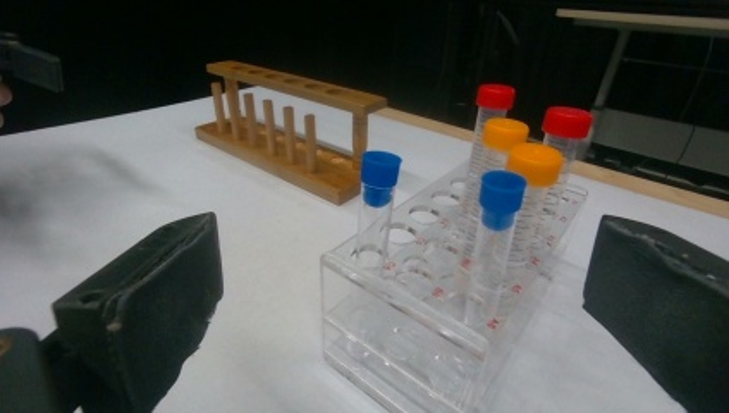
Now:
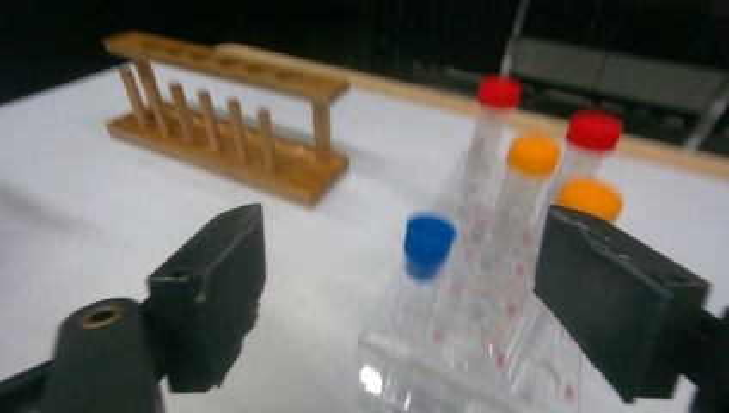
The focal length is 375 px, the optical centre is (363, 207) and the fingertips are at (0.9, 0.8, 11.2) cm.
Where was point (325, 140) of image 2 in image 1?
[362, 148]
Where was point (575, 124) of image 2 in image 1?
[549, 115]
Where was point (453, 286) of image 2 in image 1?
[419, 238]
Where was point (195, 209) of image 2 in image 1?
[245, 193]
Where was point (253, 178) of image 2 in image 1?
[296, 176]
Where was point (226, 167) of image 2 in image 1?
[276, 167]
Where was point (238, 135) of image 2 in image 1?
[289, 141]
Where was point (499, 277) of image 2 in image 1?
[466, 241]
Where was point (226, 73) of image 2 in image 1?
[288, 87]
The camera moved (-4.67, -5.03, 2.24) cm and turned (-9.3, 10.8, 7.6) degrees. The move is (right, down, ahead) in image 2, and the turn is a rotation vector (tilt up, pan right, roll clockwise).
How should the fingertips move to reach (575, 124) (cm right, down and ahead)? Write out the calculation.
Match in image 1: (549, 115)
Lens distortion: small
Without the rotation = (549, 115) rotated by (9.3, -10.8, -7.6) degrees = (458, 37)
Shift in x = 458 - 575 = -117 px
Pixels from centre = 458 - 363 = 95 px
Depth = (focal length * move right - pixels from centre * move ahead) / shift = (375 * (-4.67) - 95 * 2.24) / (-117) = (-1751.25 - 212.8) / (-117) = -1964.05 / (-117) = 16.8 cm
Right of the camera = (x - centre x) * depth / focal length = (575 - 363) * 16.8 / 375 = 9.5 cm
Down from the camera = (y - centre y) * depth / focal length = (124 - 207) * 16.8 / 375 = -3.7 cm
From the fingertips = (right, down, depth) - fingertips = (9.5, -3.7, 16.8) - (0.9, 0.8, 11.2) = (8.6, -4.5, 5.6) cm
Between the fingers? no
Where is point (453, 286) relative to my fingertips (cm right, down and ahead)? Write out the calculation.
Match in image 1: (419, 238)
Lens distortion: small
Without the rotation = (419, 238) rotated by (9.3, -10.8, -7.6) degrees = (347, 174)
Shift in y = 174 - 286 = -112 px
Pixels from centre = 174 - 207 = -33 px
Depth = (focal length * move down - pixels from centre * move ahead) / shift = (375 * (-5.03) - (-33) * 2.24) / (-112) = (-1886.25 - (-73.92)) / (-112) = -1812.33 / (-112) = 16.2 cm
Right of the camera = (x - centre x) * depth / focal length = (453 - 363) * 16.2 / 375 = 3.9 cm
Down from the camera = (y - centre y) * depth / focal length = (286 - 207) * 16.2 / 375 = 3.4 cm
From the fingertips = (right, down, depth) - fingertips = (3.9, 3.4, 16.2) - (0.9, 0.8, 11.2) = (3.0, 2.6, 5.0) cm
Between the fingers? no
